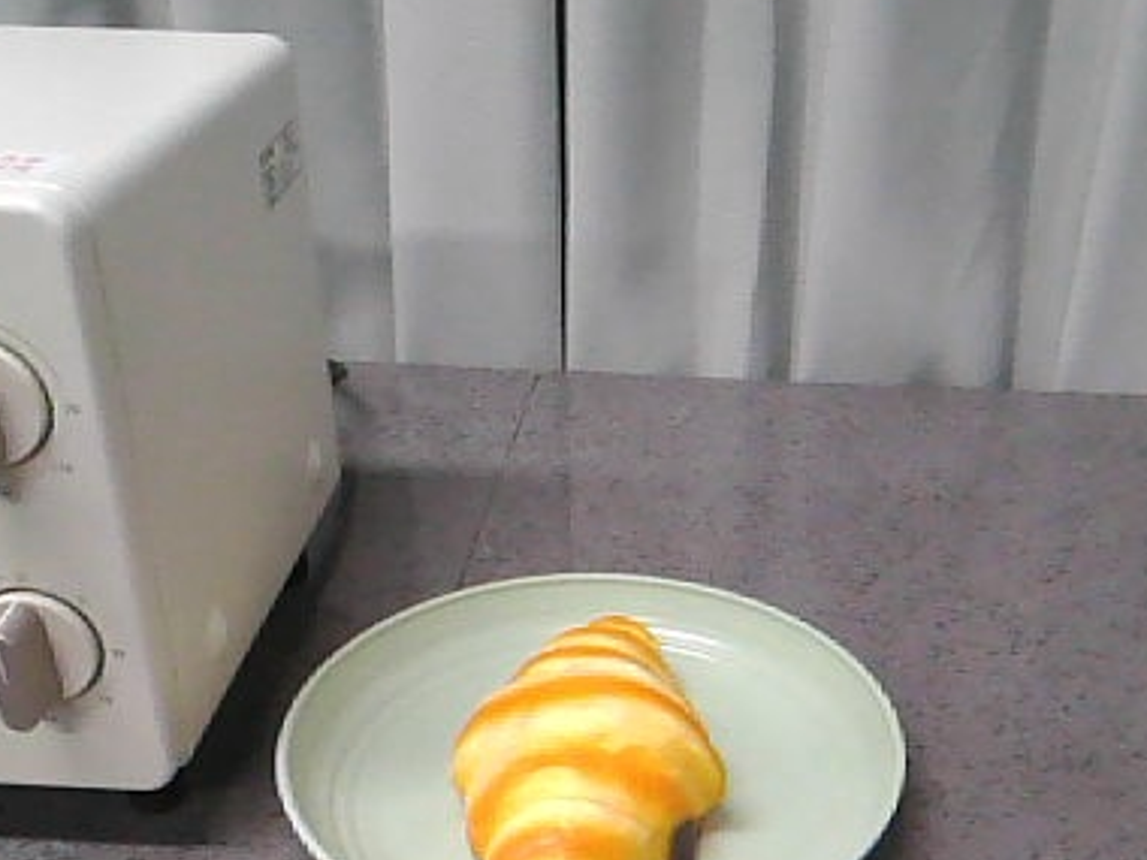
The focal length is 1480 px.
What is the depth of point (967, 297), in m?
0.772
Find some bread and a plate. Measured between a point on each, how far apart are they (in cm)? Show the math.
Bread: pixel (587, 761), depth: about 42.9 cm
Plate: pixel (807, 734), depth: about 50.1 cm
Gap in the image plane: about 7.2 cm
Depth gap = 50.1 - 42.9 = 7.2 cm
Straight-line distance = sqrt(gap in the image plane^2 + depth gap^2) = sqrt(7.2^2 + 7.2^2) = 10.2 cm
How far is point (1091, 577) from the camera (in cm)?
61.8
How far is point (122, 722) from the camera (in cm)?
43.0
